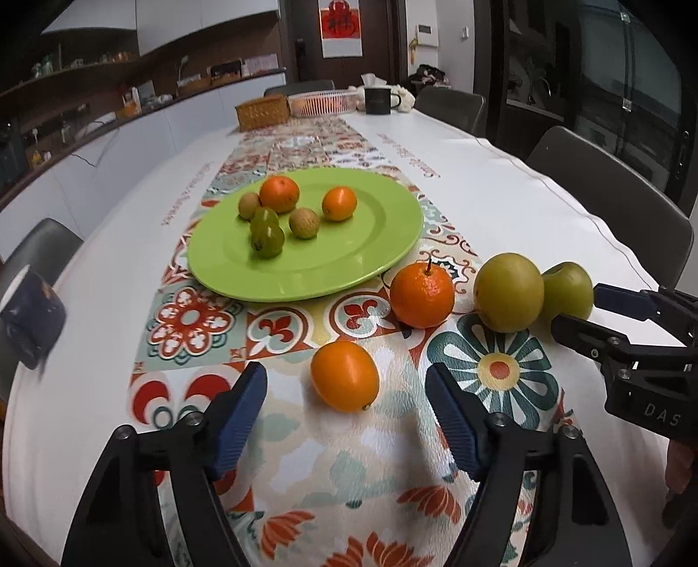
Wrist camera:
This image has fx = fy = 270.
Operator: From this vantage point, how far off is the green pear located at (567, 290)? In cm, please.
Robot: 12.8
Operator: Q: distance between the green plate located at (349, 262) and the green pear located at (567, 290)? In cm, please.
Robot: 15.4
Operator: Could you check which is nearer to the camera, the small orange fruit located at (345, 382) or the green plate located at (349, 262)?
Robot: small orange fruit
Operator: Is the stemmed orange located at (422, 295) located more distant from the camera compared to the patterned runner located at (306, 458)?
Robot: Yes.
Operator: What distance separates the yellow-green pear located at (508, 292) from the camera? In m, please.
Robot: 0.132
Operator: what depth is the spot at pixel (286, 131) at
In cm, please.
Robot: 60.0
